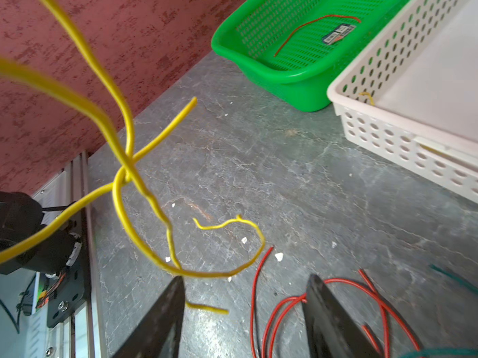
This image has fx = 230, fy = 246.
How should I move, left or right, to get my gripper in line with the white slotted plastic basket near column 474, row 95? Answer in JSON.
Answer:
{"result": "right"}
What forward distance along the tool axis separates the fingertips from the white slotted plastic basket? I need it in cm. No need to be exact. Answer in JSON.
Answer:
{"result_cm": 20}
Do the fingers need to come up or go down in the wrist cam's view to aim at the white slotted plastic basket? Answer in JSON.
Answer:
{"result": "up"}
